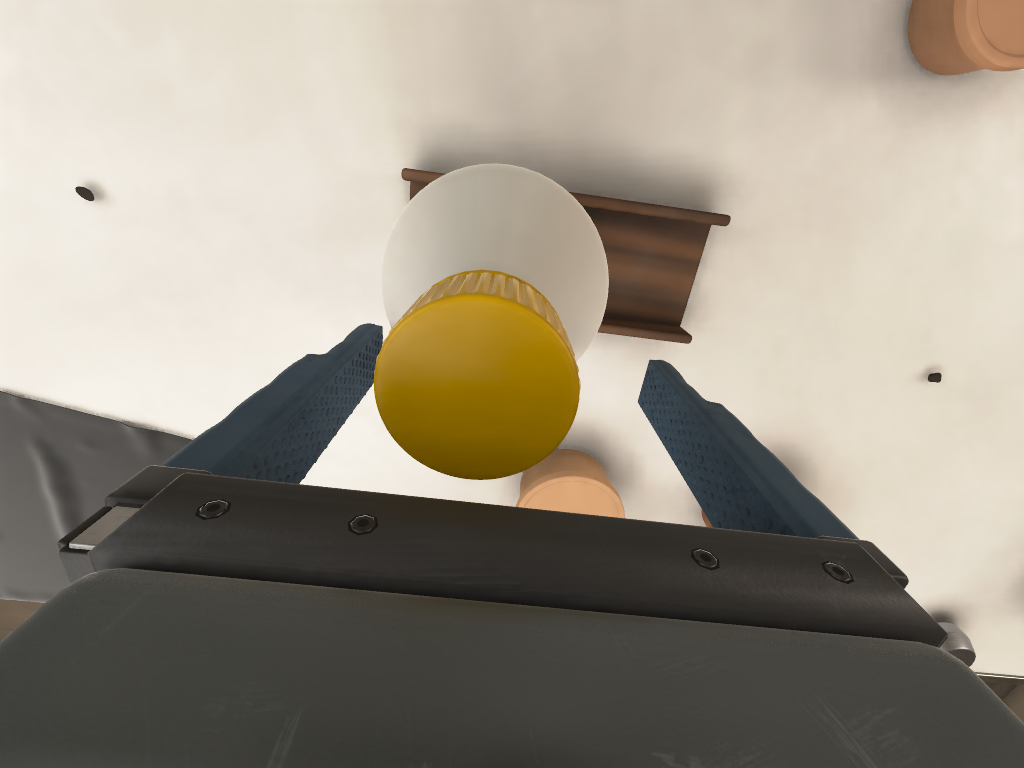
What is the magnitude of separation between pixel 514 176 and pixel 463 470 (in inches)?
3.84

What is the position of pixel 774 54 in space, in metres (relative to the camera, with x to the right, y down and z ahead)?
(0.185, -0.232, 0.297)

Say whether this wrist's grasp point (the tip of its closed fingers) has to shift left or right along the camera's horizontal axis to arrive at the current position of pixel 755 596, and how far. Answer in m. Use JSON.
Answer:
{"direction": "right", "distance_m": 0.037}

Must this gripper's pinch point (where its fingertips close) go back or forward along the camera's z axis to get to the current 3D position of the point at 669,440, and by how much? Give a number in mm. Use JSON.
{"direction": "back", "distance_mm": 36}

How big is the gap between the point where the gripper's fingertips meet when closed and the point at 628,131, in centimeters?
22.7

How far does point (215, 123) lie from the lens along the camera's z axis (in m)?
0.315

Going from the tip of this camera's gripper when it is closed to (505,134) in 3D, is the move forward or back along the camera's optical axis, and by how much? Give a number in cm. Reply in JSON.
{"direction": "forward", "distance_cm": 10.9}

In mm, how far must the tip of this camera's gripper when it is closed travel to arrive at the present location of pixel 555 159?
203

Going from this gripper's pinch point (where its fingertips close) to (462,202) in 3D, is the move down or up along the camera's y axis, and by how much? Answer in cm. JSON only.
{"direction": "up", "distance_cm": 4.4}

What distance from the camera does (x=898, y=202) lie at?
0.337 metres

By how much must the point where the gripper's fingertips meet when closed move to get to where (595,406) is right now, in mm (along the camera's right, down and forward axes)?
(80, 31, 205)

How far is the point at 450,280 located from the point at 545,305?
0.020 m

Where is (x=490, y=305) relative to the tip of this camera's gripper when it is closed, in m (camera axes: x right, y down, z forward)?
(-0.005, -0.004, -0.139)

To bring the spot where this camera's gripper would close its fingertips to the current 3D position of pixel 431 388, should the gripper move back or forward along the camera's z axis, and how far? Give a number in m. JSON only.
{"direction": "back", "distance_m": 0.132}

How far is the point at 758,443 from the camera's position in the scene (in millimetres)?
139

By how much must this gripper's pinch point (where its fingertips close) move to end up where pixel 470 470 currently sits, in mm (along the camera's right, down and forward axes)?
(-10, 26, -125)

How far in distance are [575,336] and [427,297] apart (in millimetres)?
65

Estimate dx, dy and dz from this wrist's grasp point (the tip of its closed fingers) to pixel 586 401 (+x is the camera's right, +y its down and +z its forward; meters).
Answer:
(0.071, 0.026, 0.203)

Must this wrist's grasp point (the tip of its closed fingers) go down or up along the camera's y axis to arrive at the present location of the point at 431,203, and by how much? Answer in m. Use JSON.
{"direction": "up", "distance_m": 0.047}

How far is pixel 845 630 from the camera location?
6.5 cm
